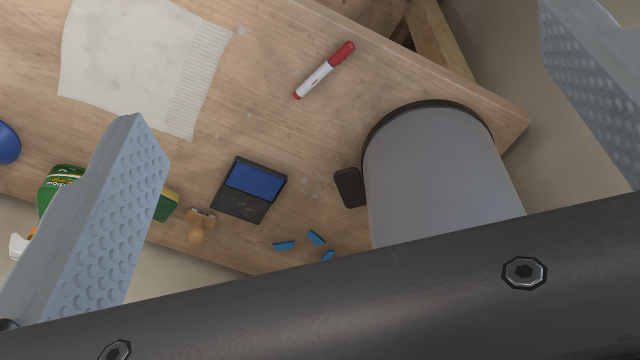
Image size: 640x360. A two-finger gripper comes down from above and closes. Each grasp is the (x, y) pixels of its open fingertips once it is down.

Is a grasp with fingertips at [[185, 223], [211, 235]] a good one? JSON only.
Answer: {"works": true}

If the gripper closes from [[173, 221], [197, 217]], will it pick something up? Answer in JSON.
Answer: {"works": false, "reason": "misses"}

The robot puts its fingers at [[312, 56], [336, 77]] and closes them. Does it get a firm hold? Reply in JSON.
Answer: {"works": true}

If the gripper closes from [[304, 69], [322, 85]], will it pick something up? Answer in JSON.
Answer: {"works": true}

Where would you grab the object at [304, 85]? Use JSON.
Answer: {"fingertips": [[313, 62], [329, 76]]}

